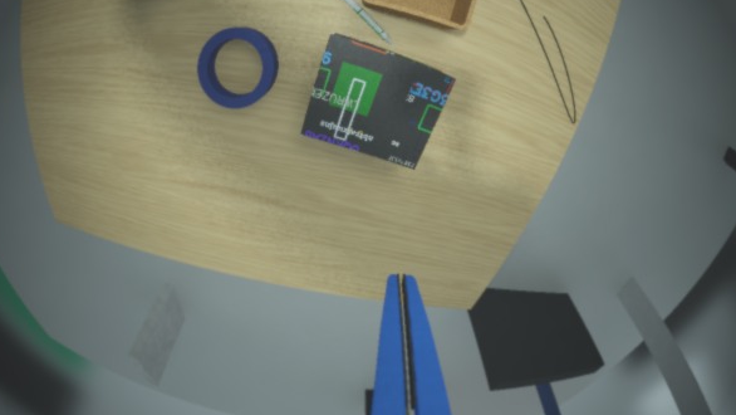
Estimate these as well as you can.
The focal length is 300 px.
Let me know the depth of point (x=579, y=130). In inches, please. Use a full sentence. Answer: The range from the camera to point (x=579, y=130) is 42.1 inches.
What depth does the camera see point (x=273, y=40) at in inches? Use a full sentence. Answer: In camera coordinates, point (x=273, y=40) has a depth of 12.4 inches.
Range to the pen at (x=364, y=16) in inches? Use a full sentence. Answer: The distance from the camera to the pen at (x=364, y=16) comes out to 11.7 inches.
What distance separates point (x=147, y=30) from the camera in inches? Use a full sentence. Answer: The z-distance from the camera to point (x=147, y=30) is 11.1 inches.
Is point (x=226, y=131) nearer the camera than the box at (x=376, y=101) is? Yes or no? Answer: no
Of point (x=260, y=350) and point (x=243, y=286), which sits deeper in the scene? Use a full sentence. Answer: Of the two, point (x=260, y=350) and point (x=243, y=286), the farther is point (x=260, y=350).
